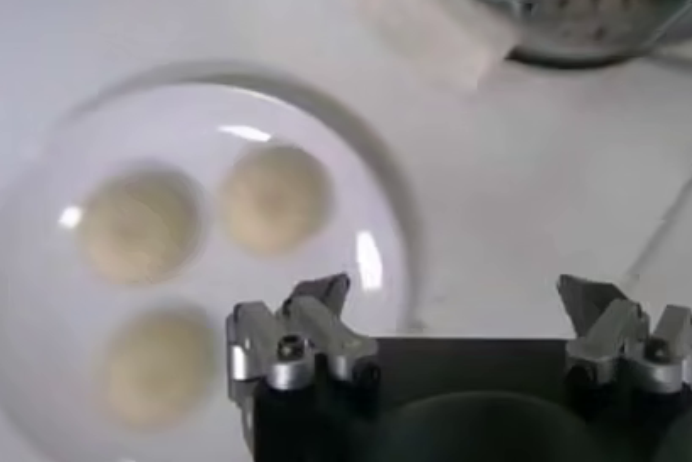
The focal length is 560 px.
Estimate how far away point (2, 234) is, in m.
0.401
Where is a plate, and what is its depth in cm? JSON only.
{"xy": [53, 313], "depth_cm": 40.4}
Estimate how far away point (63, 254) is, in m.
0.404
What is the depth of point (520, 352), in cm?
15.9
